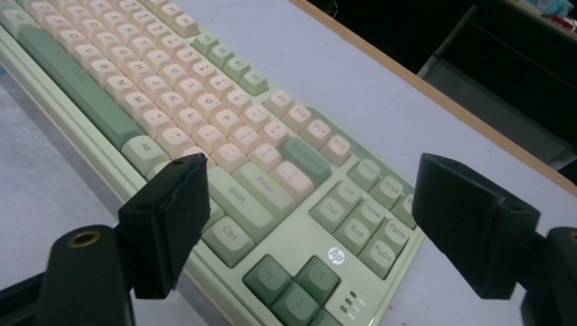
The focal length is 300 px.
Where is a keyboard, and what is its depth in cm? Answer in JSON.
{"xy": [151, 94], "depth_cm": 19.8}
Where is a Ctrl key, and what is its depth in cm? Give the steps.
Location: (229, 241)
Opposite edges: (213, 226), (243, 255)
Span in pixels = sqrt((243 - 213)^2 + (255 - 226)^2) = 42 px
True span: about 2.1 cm
Distance = focal length * true span / span in pixels = 300 * 2.1 / 42 = 15.0 cm
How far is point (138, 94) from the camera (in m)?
0.191
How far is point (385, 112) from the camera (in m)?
0.343
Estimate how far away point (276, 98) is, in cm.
22.5
